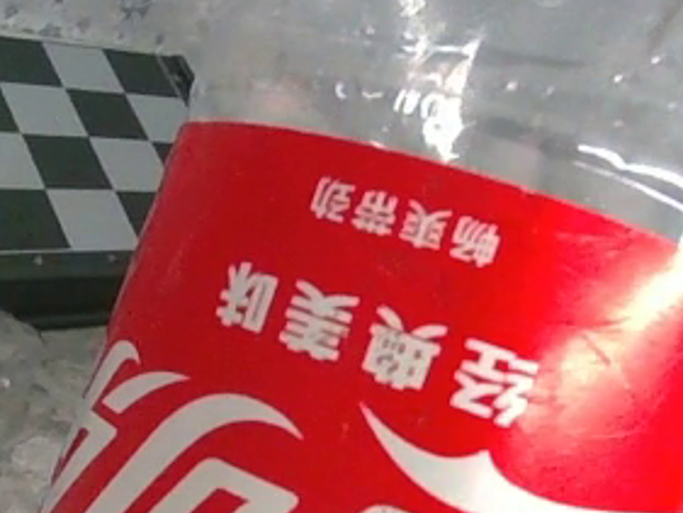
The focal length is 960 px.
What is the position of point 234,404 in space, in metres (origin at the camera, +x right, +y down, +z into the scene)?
(-0.008, 0.011, 0.067)

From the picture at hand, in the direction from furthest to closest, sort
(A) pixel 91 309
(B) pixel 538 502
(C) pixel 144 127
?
(C) pixel 144 127, (A) pixel 91 309, (B) pixel 538 502

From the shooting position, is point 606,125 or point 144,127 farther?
point 144,127

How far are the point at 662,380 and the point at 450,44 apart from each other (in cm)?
2.8

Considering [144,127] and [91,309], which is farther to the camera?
[144,127]

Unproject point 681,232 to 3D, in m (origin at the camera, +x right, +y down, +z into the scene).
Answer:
(0.023, -0.002, 0.067)

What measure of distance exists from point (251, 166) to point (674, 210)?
0.030 meters

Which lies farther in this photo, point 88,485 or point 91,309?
point 91,309

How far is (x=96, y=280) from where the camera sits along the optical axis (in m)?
0.458

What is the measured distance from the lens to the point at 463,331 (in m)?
0.063

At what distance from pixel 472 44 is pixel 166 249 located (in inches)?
1.10

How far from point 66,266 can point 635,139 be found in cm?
40.9

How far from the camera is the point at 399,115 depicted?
0.227ft

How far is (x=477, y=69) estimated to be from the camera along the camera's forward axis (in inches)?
2.74

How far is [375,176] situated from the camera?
0.216ft

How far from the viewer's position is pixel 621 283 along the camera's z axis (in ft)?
0.210

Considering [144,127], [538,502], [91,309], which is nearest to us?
[538,502]

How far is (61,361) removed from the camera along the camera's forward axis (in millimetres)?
460

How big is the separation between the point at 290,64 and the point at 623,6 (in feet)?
0.079

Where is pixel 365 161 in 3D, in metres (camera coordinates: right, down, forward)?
(0.002, -0.006, 0.066)

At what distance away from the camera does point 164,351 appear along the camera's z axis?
0.236 ft

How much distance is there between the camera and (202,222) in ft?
0.240
